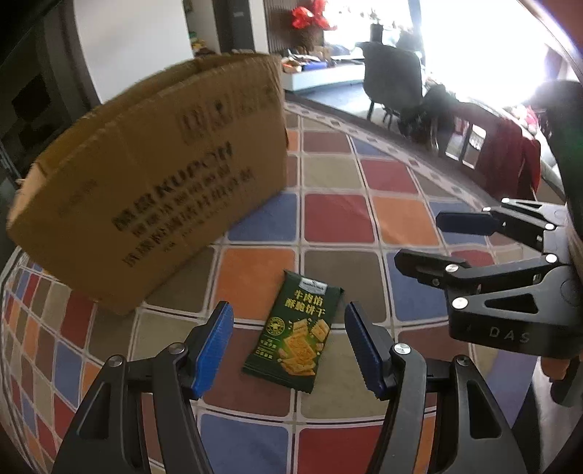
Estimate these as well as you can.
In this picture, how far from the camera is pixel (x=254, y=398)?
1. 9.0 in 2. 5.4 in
2
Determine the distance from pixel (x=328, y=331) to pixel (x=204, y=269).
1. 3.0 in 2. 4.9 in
2
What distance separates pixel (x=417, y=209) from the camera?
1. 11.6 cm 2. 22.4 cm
2
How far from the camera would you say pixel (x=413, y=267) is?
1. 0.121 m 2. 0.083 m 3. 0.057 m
1
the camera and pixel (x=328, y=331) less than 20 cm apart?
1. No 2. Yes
2
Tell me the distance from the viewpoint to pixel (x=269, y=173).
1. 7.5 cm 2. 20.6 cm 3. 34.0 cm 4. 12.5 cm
2
